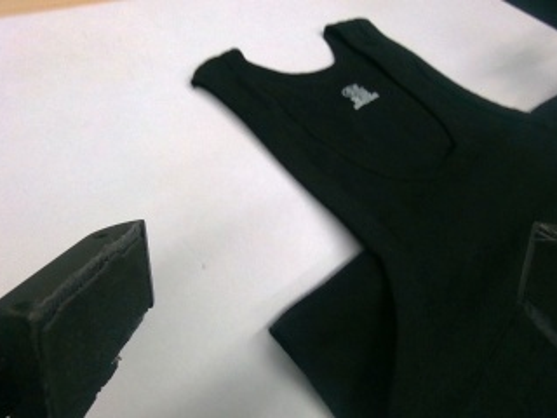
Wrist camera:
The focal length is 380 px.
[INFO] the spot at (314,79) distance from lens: 12 in
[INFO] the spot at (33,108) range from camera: 9 in
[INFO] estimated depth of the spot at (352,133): 11 in
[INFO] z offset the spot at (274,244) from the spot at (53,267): 5 in
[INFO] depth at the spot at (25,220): 8 in
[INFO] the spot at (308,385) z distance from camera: 7 in
